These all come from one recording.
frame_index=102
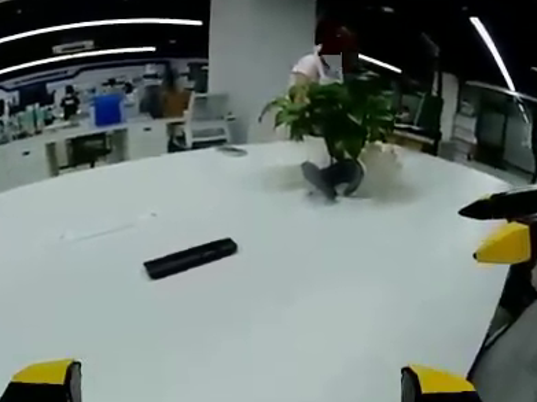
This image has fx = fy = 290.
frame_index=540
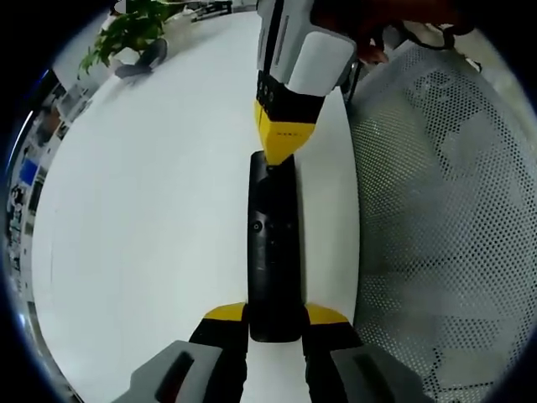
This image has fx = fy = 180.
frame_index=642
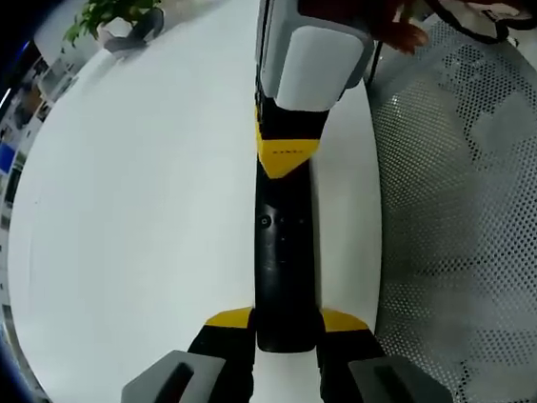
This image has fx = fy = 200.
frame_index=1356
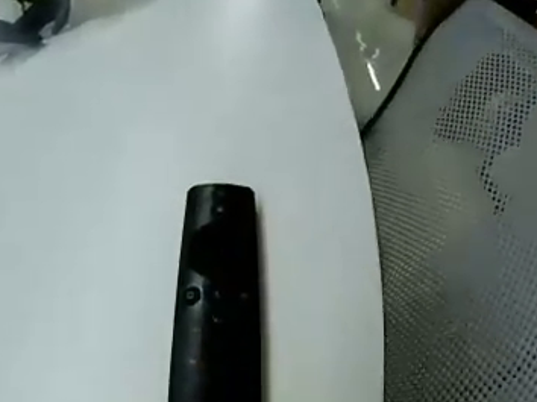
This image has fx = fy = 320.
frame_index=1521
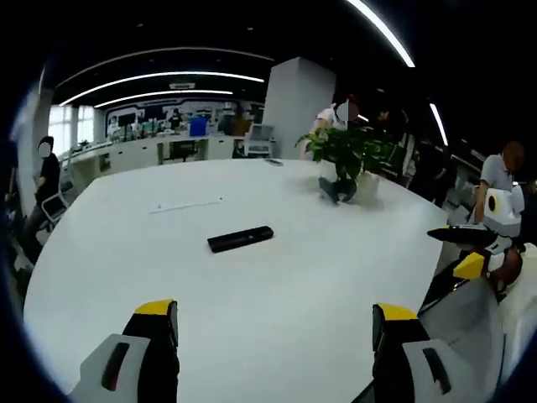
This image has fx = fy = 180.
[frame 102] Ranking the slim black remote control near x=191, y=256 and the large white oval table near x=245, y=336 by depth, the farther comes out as the slim black remote control.
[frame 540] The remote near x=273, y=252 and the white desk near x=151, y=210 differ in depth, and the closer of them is the remote.
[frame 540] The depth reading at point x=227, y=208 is 5.9 inches.
